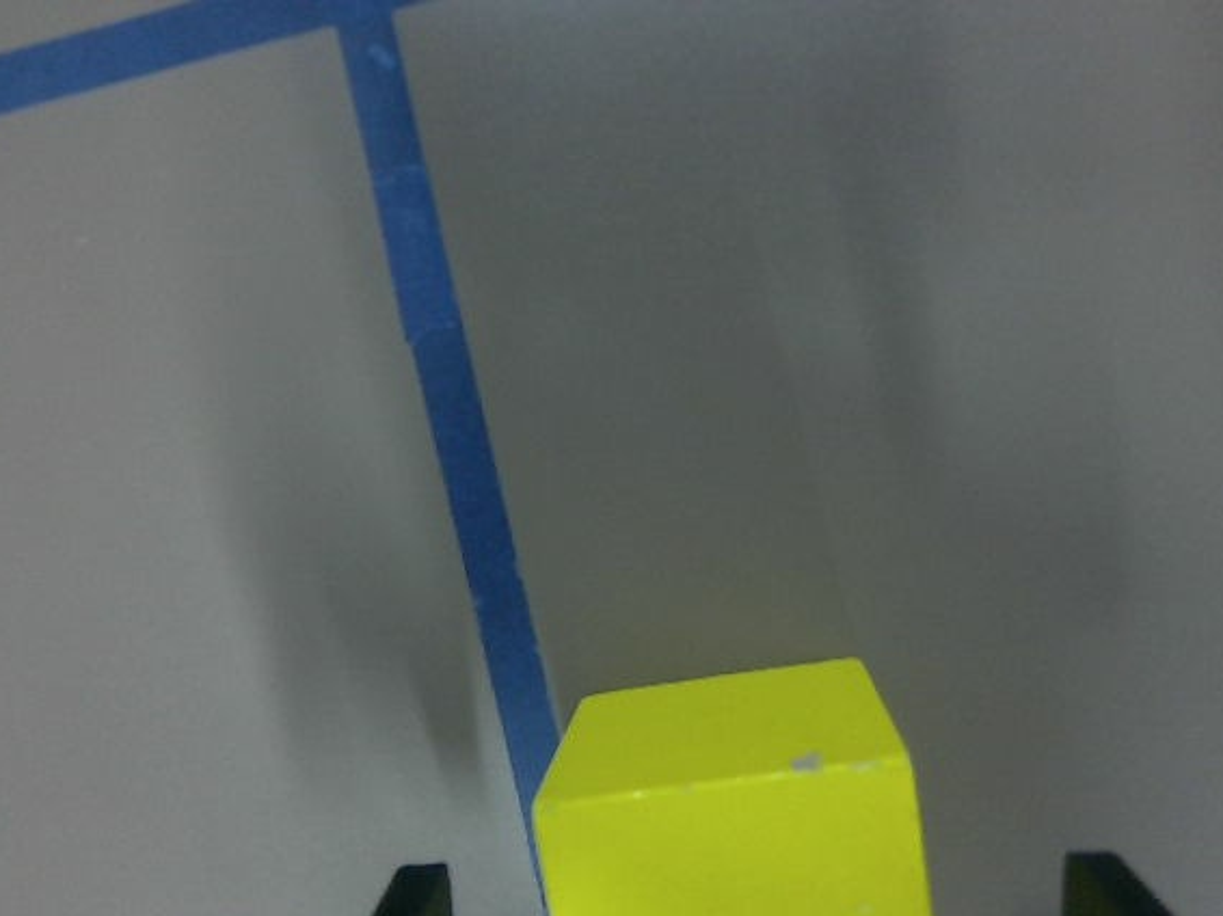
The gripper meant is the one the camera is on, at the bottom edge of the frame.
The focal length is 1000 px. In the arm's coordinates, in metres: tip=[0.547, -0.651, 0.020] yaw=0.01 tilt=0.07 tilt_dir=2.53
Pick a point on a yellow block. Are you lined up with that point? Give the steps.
Yellow block: pixel (731, 867)
Spot straight below the gripper: (751, 881)
Offset right in the image ≈ -0.003 m
Offset up in the image ≈ 0.013 m
Image right, in the arm's axes = (cos(yaw), sin(yaw)) = (cos(0.01), sin(0.01)) = (1.000, 0.010)
Image up, in the arm's axes = (-sin(yaw), cos(yaw)) = (-0.010, 1.000)
Move = offset right × image right + offset up × image up = -0.003 × (1.000, 0.010) + 0.013 × (-0.010, 1.000) = (-0.003, 0.013) m
Goal = tip + move = (0.547, -0.651) + (-0.003, 0.013) = (0.544, -0.638) m
Length of the move = √((-0.003)² + 0.013²) = 0.013 m
Lined up (within 0.02 m)? 0.013 < 0.02, so yes
